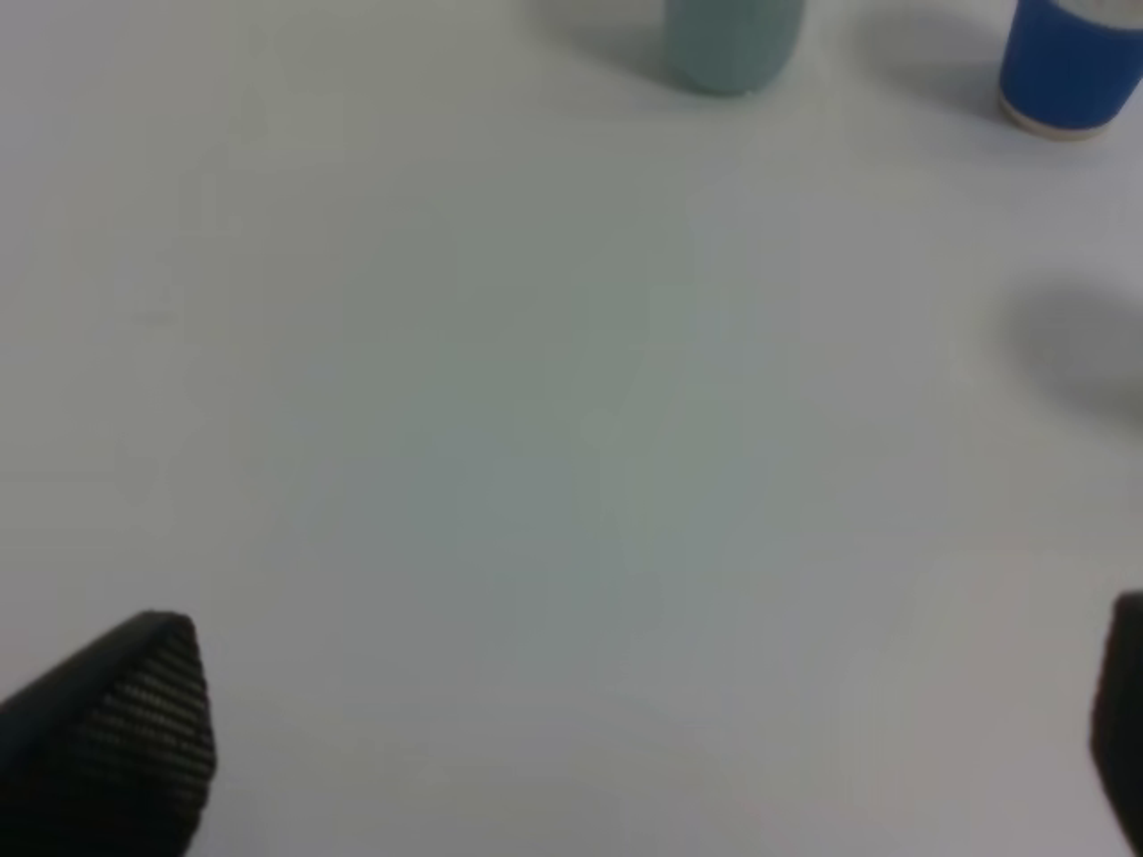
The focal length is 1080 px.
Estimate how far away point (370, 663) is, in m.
0.305
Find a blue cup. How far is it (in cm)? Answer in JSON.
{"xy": [1068, 70], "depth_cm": 41.4}
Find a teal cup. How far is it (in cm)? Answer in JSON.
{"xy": [727, 43], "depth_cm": 44.1}
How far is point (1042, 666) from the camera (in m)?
0.306
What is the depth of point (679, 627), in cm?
31.3
